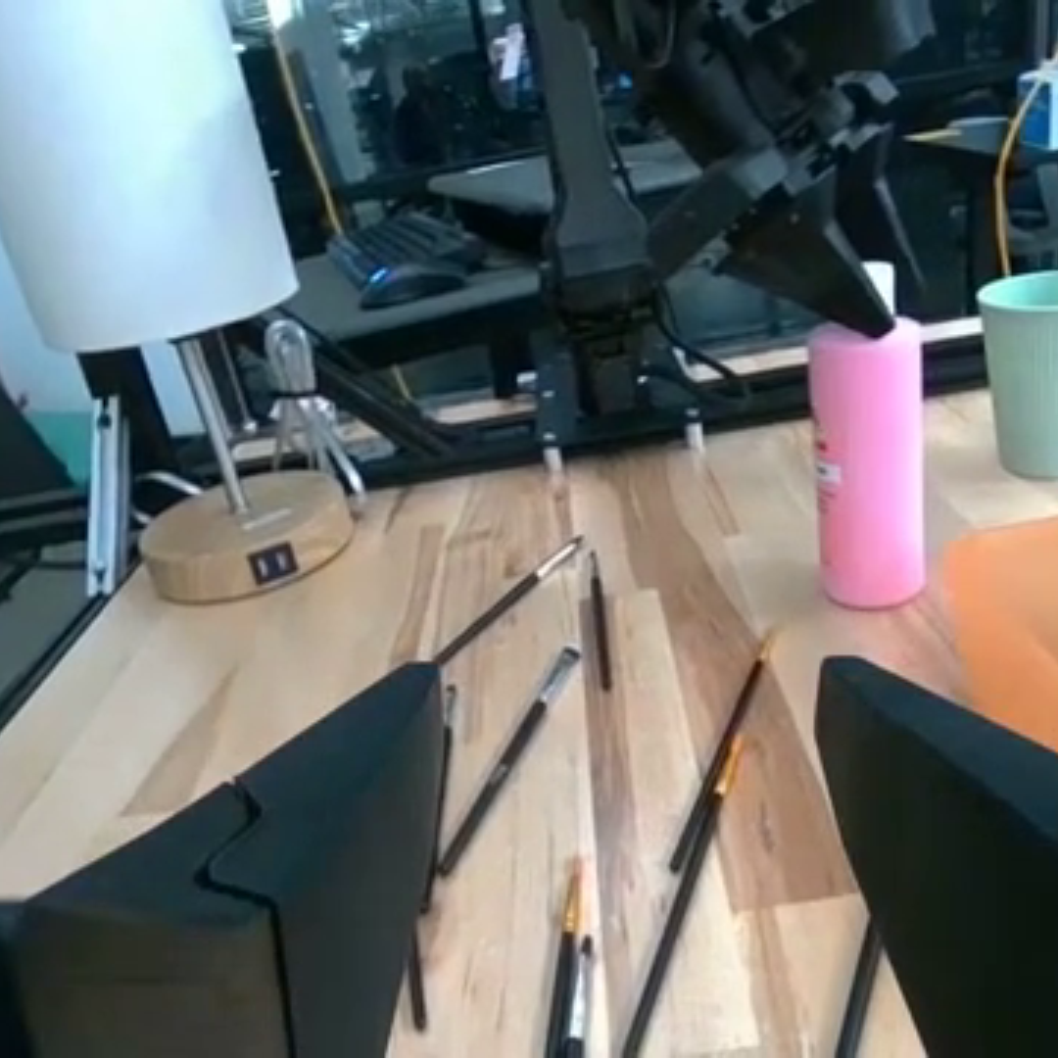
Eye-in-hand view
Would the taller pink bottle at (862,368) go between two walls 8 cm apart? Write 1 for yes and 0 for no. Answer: 1
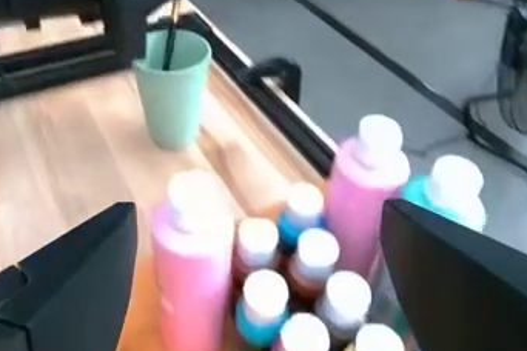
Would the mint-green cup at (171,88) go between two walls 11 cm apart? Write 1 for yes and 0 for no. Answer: 1
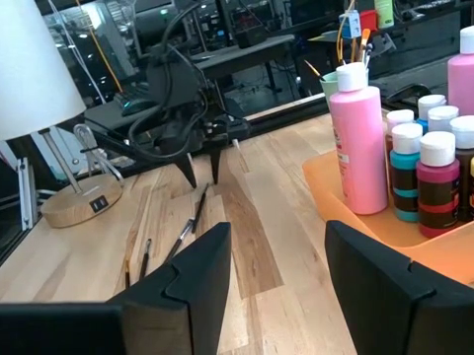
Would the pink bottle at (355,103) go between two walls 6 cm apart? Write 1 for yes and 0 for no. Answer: 1
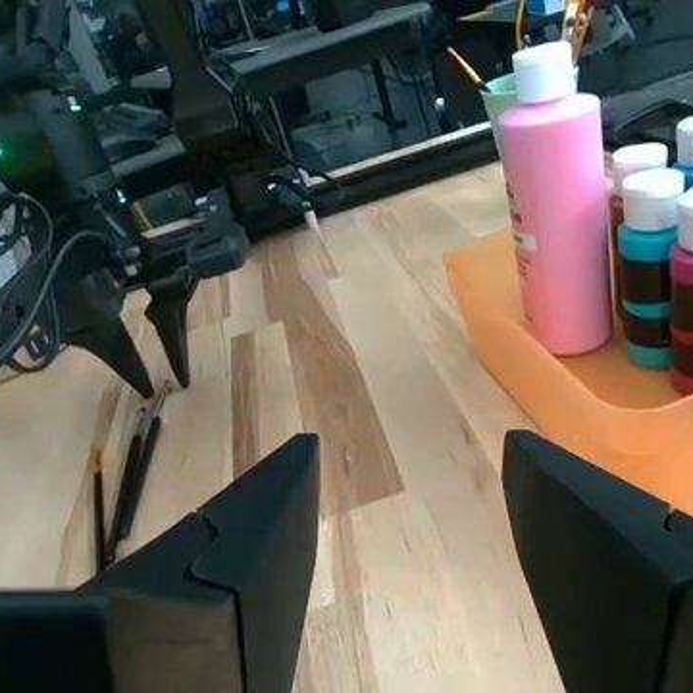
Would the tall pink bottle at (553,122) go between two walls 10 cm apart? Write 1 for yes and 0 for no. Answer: 1
